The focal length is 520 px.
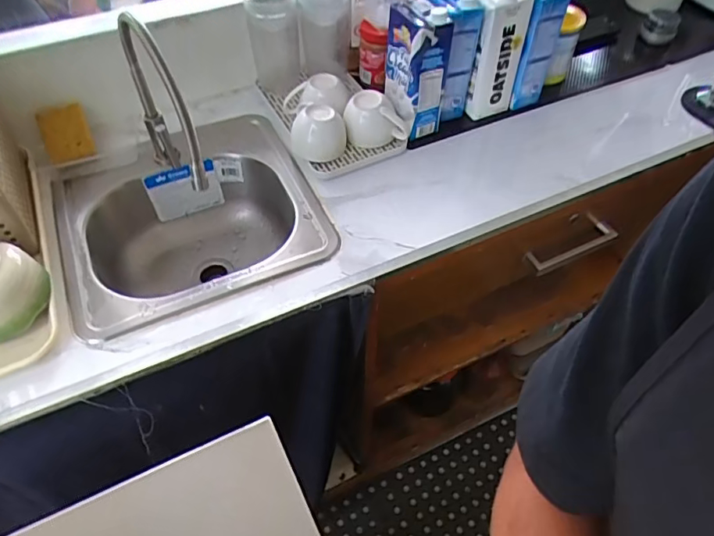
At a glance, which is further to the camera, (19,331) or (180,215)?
(180,215)

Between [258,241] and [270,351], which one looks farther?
[258,241]

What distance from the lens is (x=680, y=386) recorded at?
198 mm

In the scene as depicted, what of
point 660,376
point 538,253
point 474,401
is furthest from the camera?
point 474,401

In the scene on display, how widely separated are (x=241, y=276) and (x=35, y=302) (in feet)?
0.82

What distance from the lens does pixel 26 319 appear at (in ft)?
2.09

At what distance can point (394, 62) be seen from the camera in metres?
0.80

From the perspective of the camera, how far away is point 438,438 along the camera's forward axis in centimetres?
134.4

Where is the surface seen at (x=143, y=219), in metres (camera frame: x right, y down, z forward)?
(-0.347, -0.078, 0.849)

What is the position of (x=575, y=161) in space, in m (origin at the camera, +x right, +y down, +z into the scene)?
(0.446, -0.218, 1.068)

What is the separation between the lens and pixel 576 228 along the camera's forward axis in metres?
0.89

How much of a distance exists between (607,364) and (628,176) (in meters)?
0.68

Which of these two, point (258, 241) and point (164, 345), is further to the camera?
point (258, 241)

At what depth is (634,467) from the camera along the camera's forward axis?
0.706 feet

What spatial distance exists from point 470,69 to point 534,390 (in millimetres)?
638

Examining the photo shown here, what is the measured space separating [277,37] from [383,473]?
101.0cm

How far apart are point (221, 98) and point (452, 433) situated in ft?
3.17

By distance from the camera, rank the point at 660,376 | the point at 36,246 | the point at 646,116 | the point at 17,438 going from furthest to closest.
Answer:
the point at 646,116, the point at 36,246, the point at 17,438, the point at 660,376

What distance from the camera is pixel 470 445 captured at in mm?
1351

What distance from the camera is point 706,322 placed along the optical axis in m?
0.19

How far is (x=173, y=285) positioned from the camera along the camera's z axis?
2.802 feet

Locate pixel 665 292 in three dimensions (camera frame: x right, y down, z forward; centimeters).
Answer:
(13.3, 1.1, 22.6)

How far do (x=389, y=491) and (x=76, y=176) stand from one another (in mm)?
983
